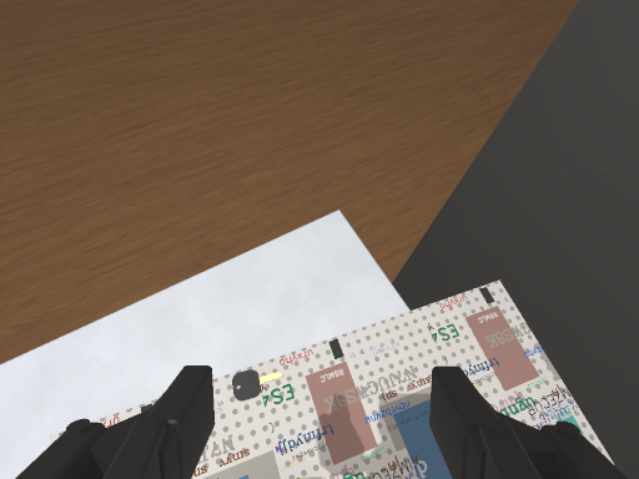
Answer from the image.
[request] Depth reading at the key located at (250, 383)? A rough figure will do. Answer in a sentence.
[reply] From where the picture was taken, the key located at (250, 383) is about 366 mm away.
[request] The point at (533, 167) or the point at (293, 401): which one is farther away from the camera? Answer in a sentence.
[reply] Between the point at (293, 401) and the point at (533, 167), the one that lies farther from the camera is the point at (533, 167).
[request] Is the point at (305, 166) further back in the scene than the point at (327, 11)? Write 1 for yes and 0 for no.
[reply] 0
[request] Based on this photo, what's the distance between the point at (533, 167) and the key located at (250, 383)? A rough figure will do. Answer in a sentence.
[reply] Taking depth into account, the point at (533, 167) and the key located at (250, 383) are 492 mm apart.
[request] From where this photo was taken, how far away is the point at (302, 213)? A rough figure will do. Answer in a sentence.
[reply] The range from the camera to the point at (302, 213) is 1537 mm.
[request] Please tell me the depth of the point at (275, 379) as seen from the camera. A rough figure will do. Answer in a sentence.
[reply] Along the camera's viewing axis, the point at (275, 379) is 372 mm out.
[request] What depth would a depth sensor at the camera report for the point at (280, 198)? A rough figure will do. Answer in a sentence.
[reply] Looking through the camera, the point at (280, 198) is about 1566 mm away.
